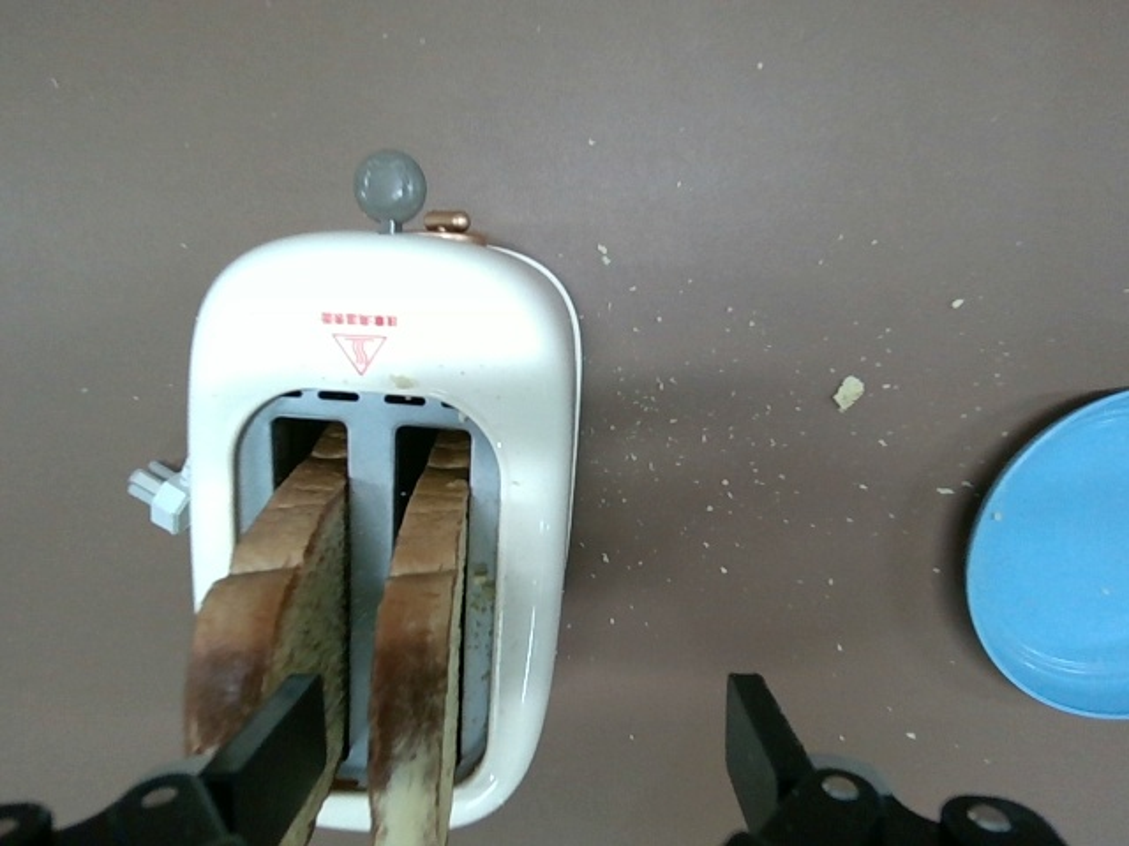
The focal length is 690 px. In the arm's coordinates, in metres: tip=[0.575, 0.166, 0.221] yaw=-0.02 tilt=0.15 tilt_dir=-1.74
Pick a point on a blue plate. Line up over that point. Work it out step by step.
Blue plate: at (1048, 554)
Spot straight below the gripper: (544, 561)
Gap right in the image ≈ 0.283 m
Gap up in the image ≈ -0.068 m
Image right, in the arm's axes = (cos(yaw), sin(yaw)) = (cos(-0.02), sin(-0.02)) = (1.000, -0.020)
Image up, in the arm's axes = (-sin(yaw), cos(yaw)) = (0.020, 1.000)
Move = gap right * image right + gap up * image up = 0.283 * (1.000, -0.020) + (-0.068) * (0.020, 1.000) = (0.282, -0.074) m
New position = tip + move = (0.575, 0.166) + (0.282, -0.074) = (0.857, 0.092) m
Distance to move = sqrt(0.282^2 + (-0.074)^2) = 0.292 m
Already lined up (within 0.02 m)? 0.292 >= 0.02, so no
